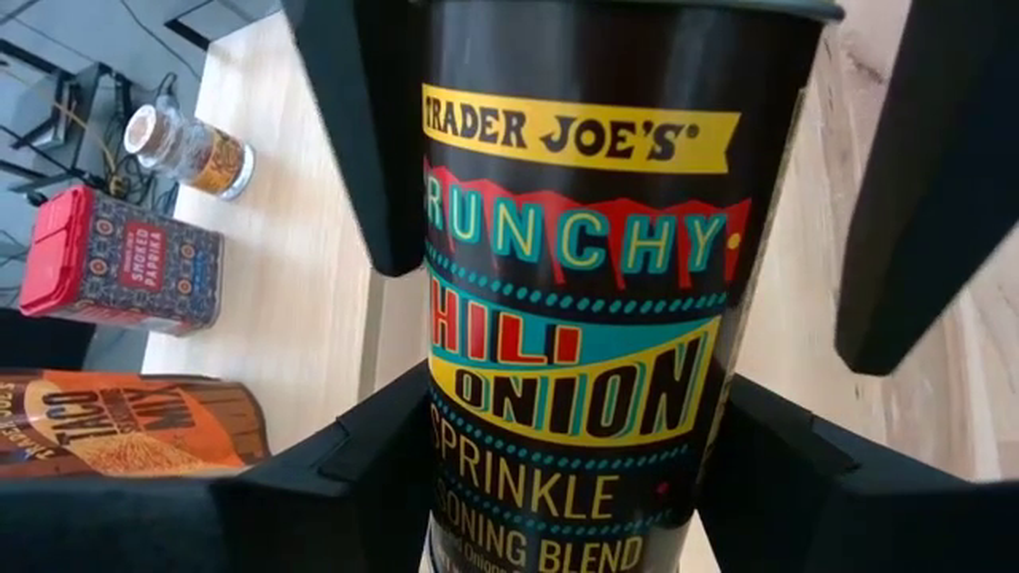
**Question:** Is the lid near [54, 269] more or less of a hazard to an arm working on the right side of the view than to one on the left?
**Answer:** Less

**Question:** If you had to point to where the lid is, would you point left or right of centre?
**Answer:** Left

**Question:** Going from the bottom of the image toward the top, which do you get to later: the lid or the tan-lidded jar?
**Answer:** The tan-lidded jar

